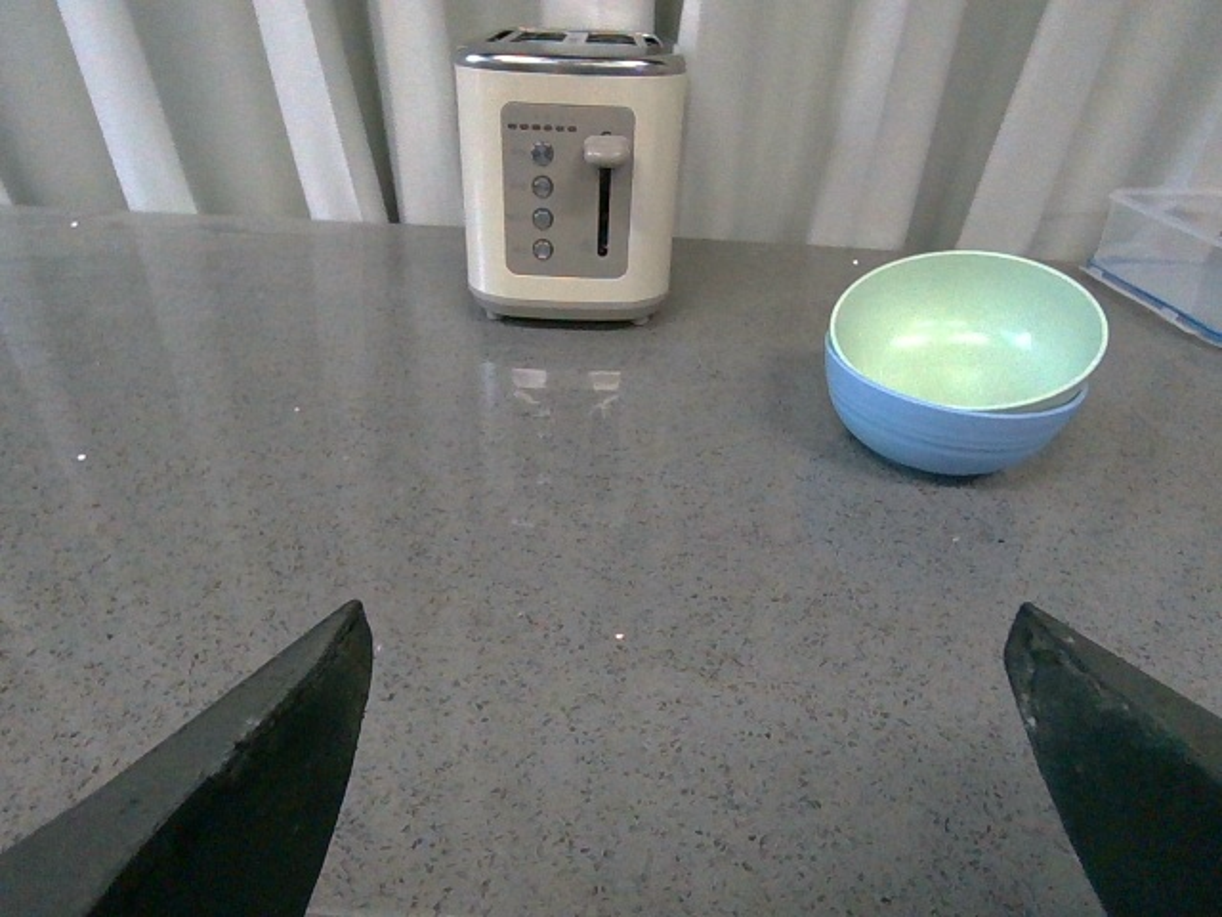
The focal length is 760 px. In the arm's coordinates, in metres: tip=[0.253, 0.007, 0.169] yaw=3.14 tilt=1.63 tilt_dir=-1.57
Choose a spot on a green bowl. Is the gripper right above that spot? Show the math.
Green bowl: pixel (957, 329)
Where the gripper would land: below the picture
Offset right in the picture ~ 0.201 m
Offset up in the picture ~ 0.361 m
Picture right, in the arm's axes = (cos(yaw), sin(yaw)) = (cos(3.14), sin(3.14)) = (-1.000, 0.002)
Picture up, in the arm's axes = (-sin(yaw), cos(yaw)) = (-0.002, -1.000)
Move = offset right * picture right + offset up * picture up = 0.201 * (-1.000, 0.002) + 0.361 * (-0.002, -1.000) = (-0.202, -0.361) m
Goal = tip + move = (0.253, 0.007) + (-0.202, -0.361) = (0.051, -0.354) m
Length of the move = sqrt((-0.202)**2 + (-0.361)**2) = 0.414 m
Lined up (within 0.02 m)? 0.414 >= 0.02, so no
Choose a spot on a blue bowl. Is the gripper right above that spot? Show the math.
Blue bowl: pixel (930, 438)
Where the gripper would land: below the picture
Offset right in the picture ~ 0.151 m
Offset up in the picture ~ 0.256 m
Picture right, in the arm's axes = (cos(yaw), sin(yaw)) = (cos(3.14), sin(3.14)) = (-1.000, 0.002)
Picture up, in the arm's axes = (-sin(yaw), cos(yaw)) = (-0.002, -1.000)
Move = offset right * picture right + offset up * picture up = 0.151 * (-1.000, 0.002) + 0.256 * (-0.002, -1.000) = (-0.152, -0.256) m
Goal = tip + move = (0.253, 0.007) + (-0.152, -0.256) = (0.101, -0.249) m
Length of the move = sqrt((-0.152)**2 + (-0.256)**2) = 0.298 m
Lined up (within 0.02 m)? 0.298 >= 0.02, so no
